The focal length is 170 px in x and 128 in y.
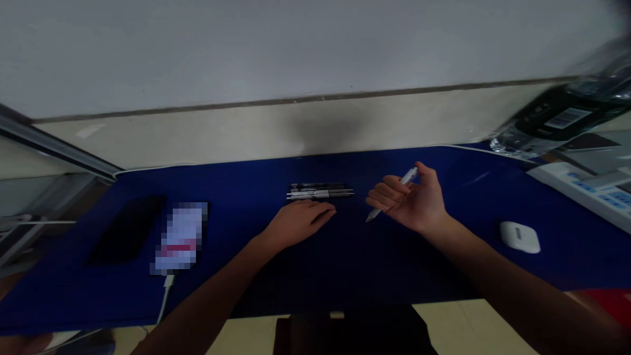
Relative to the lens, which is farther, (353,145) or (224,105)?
(353,145)

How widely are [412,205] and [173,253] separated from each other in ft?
1.351

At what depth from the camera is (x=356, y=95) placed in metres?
0.320

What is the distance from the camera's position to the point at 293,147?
0.406 meters

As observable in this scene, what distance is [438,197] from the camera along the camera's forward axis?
0.778 ft

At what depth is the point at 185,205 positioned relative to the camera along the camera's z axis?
0.346 metres

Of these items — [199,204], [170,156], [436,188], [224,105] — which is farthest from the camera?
[170,156]

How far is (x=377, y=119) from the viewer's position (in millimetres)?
366

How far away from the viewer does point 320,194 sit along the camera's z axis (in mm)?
360

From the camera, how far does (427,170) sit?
0.251 metres

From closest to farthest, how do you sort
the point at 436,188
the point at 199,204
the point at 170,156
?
the point at 436,188, the point at 199,204, the point at 170,156

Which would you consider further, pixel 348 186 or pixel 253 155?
pixel 253 155

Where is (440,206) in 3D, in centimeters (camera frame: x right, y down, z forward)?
(17.8, 5.5, 23.5)

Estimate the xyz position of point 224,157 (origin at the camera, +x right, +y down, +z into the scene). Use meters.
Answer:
(-0.226, -0.067, 0.412)

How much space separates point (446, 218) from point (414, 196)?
53 millimetres

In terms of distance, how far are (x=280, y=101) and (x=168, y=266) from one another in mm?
439

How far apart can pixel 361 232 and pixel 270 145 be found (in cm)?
32.5

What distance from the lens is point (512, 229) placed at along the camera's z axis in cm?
28.2

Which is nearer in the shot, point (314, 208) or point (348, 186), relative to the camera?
point (314, 208)

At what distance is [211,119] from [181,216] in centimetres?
27.4

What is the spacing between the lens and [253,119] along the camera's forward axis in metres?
0.341

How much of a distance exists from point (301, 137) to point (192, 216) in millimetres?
326

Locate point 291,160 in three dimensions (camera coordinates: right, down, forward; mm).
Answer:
(-61, -61, 435)
